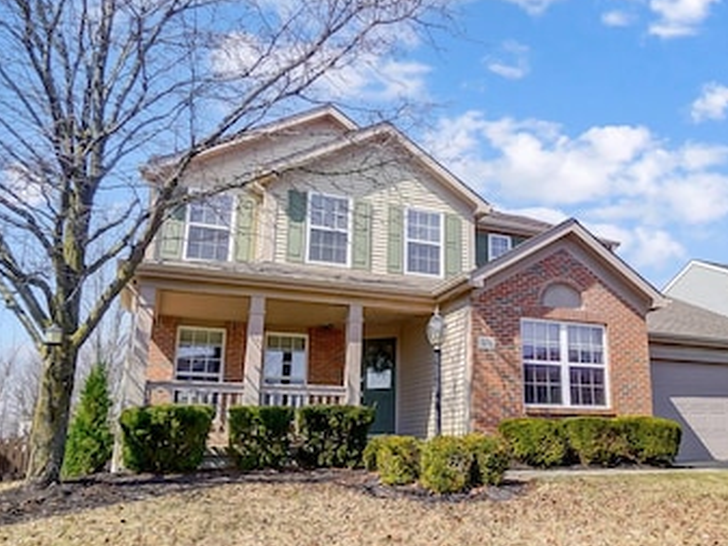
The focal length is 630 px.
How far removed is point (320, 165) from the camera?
16462 millimetres

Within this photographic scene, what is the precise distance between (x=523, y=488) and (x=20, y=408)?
2912 cm

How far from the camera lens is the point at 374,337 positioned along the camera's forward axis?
668 inches

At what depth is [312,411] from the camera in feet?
38.3

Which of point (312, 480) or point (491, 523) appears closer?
point (491, 523)

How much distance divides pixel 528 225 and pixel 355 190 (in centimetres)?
532

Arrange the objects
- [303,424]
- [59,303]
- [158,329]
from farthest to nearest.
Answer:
[158,329] > [303,424] > [59,303]

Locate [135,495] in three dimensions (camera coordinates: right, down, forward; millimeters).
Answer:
(-2999, 3018, 8938)

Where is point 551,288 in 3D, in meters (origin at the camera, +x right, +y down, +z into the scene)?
(4.28, 0.34, 13.64)

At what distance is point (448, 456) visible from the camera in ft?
28.2

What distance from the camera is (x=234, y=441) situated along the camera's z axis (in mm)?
11501

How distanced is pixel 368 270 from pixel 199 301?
3.97 m

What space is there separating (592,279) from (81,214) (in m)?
10.2

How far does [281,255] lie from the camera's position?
50.7ft

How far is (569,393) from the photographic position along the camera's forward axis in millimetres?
13138

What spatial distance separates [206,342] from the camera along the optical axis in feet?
52.9

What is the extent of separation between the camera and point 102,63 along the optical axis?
1017 centimetres

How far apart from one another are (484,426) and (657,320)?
6.87 meters

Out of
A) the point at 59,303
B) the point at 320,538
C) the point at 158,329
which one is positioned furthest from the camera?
the point at 158,329

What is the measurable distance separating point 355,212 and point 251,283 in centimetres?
410

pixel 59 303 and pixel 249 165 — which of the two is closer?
pixel 59 303

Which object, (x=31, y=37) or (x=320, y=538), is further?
(x=31, y=37)

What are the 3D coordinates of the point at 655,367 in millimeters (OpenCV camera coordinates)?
(7454, 2421, 14908)
